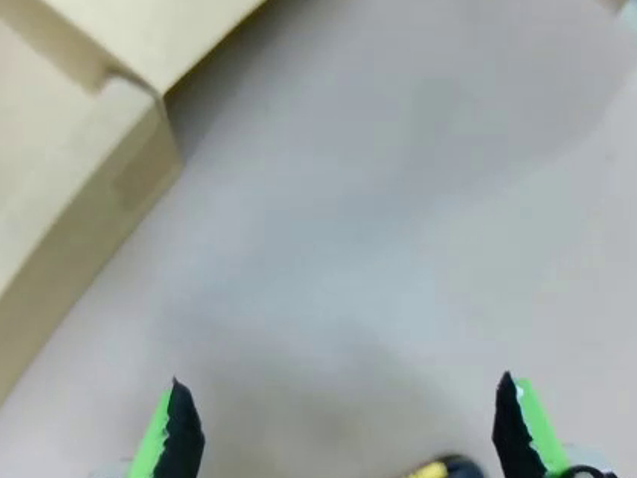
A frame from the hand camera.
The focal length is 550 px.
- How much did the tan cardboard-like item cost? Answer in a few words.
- Can't tell from the photo.
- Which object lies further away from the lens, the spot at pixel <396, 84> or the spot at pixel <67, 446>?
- The spot at pixel <396, 84>
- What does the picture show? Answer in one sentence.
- A blurry view of a pale surface with tan, cardboard-like shapes at the upper left, two black-and-green gripper fingers at the bottom, and part of a yellow and black object between them.
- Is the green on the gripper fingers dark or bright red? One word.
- Bright-green
